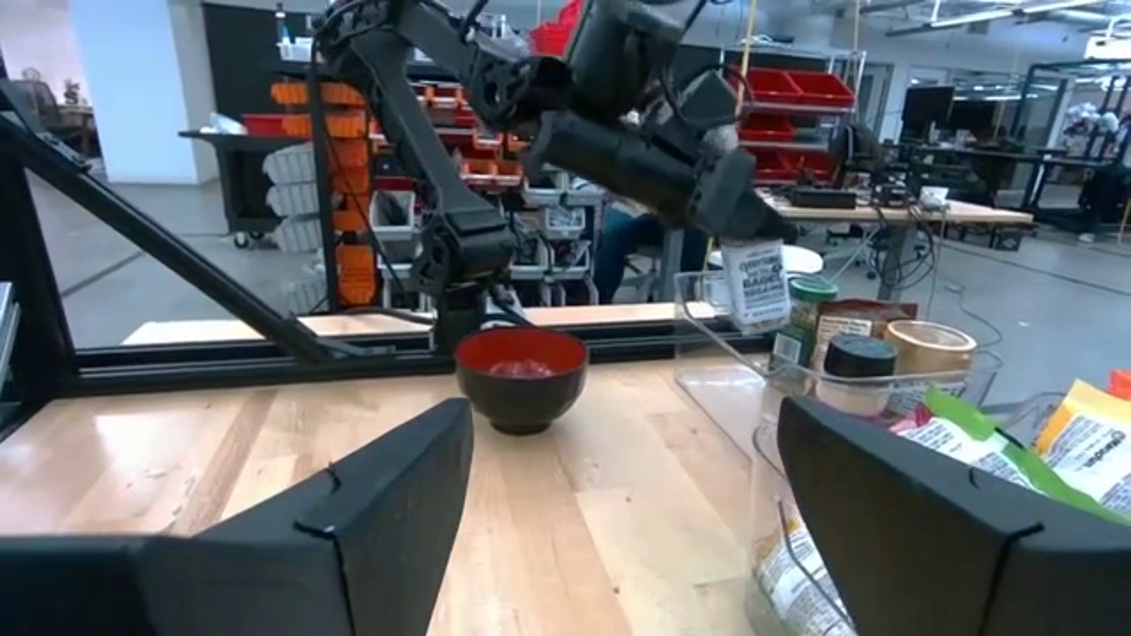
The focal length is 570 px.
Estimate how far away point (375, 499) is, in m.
0.07
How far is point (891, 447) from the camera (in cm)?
8.0
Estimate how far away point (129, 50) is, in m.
4.17
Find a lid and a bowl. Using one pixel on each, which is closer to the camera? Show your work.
Lid: pixel (861, 354), depth ≈ 38.3 cm
Bowl: pixel (520, 363), depth ≈ 52.7 cm
Compare the depths: 38.3 < 52.7
Closer: lid
